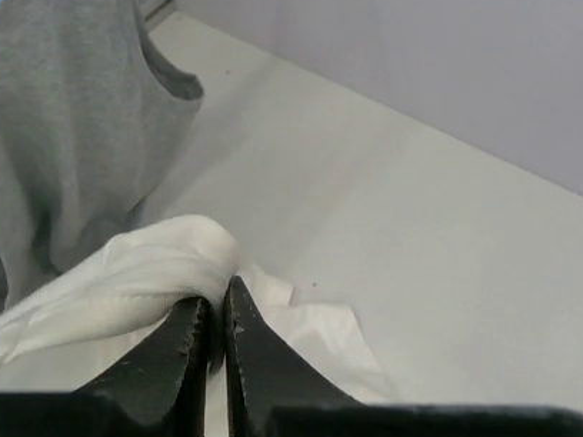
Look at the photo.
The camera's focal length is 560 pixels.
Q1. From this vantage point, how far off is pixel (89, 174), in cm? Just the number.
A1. 43

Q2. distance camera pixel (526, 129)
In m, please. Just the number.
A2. 0.57

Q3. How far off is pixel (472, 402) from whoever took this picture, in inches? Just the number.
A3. 19

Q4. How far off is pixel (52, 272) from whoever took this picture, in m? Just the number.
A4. 0.47

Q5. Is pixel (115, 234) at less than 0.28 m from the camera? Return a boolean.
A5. false

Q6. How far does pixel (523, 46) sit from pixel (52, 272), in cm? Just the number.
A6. 46

